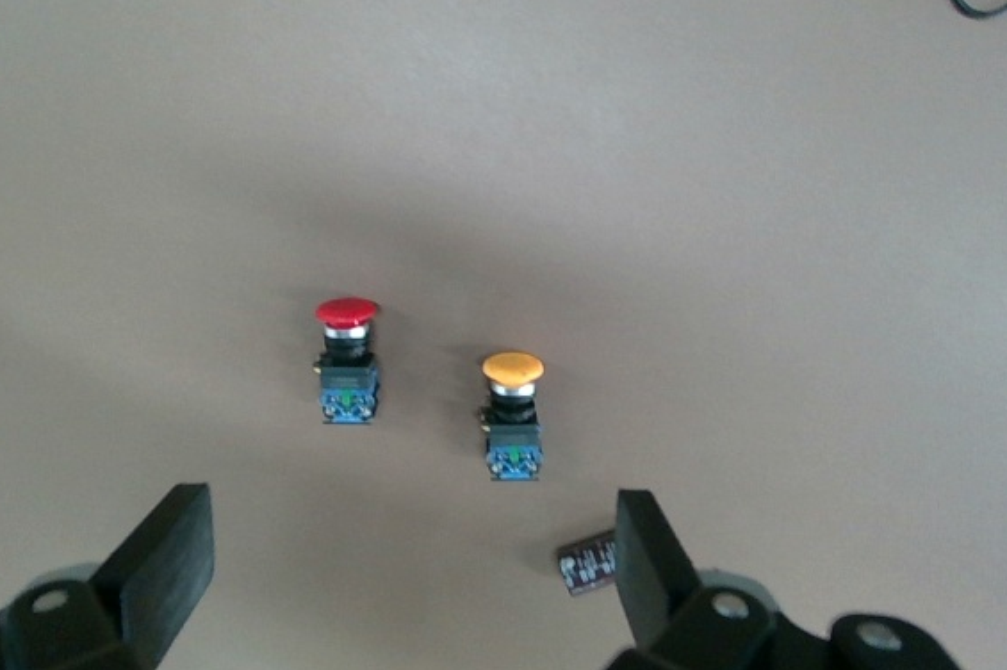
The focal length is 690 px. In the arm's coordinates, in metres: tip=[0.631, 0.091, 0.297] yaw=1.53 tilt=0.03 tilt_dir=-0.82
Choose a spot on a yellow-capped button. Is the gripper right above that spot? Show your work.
Yellow-capped button: pixel (515, 369)
Spot straight below the gripper: (456, 282)
Error right in the picture ≈ 0.038 m
Error up in the picture ≈ -0.052 m
Picture right, in the arm's axes = (cos(yaw), sin(yaw)) = (cos(1.53), sin(1.53)) = (0.041, 0.999)
Picture up, in the arm's axes = (-sin(yaw), cos(yaw)) = (-0.999, 0.041)
Move = error right · picture right + error up · picture up = 0.038 · (0.041, 0.999) + (-0.052) · (-0.999, 0.041) = (0.054, 0.036) m
New position = tip + move = (0.631, 0.091) + (0.054, 0.036) = (0.685, 0.127) m
Distance to move = √(0.054² + 0.036²) = 0.065 m
Lined up (within 0.02 m)? 0.065 ≥ 0.02, so no
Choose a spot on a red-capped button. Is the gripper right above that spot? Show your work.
Red-capped button: pixel (344, 314)
Spot straight below the gripper: (456, 282)
Error right in the picture ≈ -0.069 m
Error up in the picture ≈ -0.015 m
Picture right, in the arm's axes = (cos(yaw), sin(yaw)) = (cos(1.53), sin(1.53)) = (0.041, 0.999)
Picture up, in the arm's axes = (-sin(yaw), cos(yaw)) = (-0.999, 0.041)
Move = error right · picture right + error up · picture up = -0.069 · (0.041, 0.999) + (-0.015) · (-0.999, 0.041) = (0.012, -0.070) m
New position = tip + move = (0.631, 0.091) + (0.012, -0.070) = (0.643, 0.021) m
Distance to move = √(0.012² + (-0.070)²) = 0.071 m
Lined up (within 0.02 m)? 0.071 ≥ 0.02, so no
